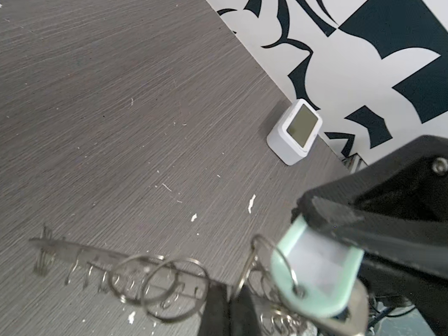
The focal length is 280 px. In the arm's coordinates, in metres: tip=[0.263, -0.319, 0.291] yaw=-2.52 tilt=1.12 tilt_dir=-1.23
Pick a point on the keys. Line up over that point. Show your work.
Keys: pixel (315, 276)
Spot straight below the gripper: (88, 331)
Gap right in the image ≈ 0.020 m
Gap up in the image ≈ 0.007 m
Image right, in the arm's axes = (cos(yaw), sin(yaw)) = (cos(-2.52), sin(-2.52)) = (-0.813, -0.582)
Image up, in the arm's axes = (-sin(yaw), cos(yaw)) = (0.582, -0.813)
Move = gap right × image right + gap up × image up = 0.020 × (-0.813, -0.582) + 0.007 × (0.582, -0.813) = (-0.012, -0.017) m
Target = tip + move = (0.263, -0.319) + (-0.012, -0.017) = (0.251, -0.336) m
Distance to move = √((-0.012)² + (-0.017)²) = 0.021 m
Lined up already (within 0.02 m)? 0.021 ≥ 0.02, so no
